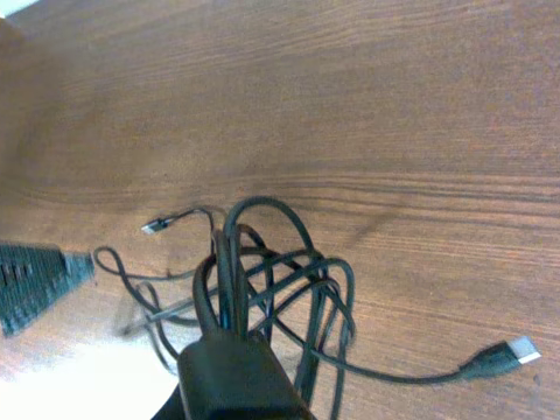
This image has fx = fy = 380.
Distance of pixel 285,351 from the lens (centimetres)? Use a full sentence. From where the picture was taken, pixel 285,351 is about 32.0 centimetres away.
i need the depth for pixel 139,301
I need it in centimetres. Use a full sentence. Relative to the camera, pixel 139,301 sits at a depth of 40.3 centimetres.
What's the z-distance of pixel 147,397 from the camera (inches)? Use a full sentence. The camera is separated from pixel 147,397 by 14.5 inches.
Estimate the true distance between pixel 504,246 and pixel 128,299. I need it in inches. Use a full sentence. The distance from pixel 504,246 to pixel 128,299 is 14.1 inches.
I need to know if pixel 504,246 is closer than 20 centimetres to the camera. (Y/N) N.
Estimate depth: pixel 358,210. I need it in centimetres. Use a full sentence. The camera is separated from pixel 358,210 by 32.3 centimetres.
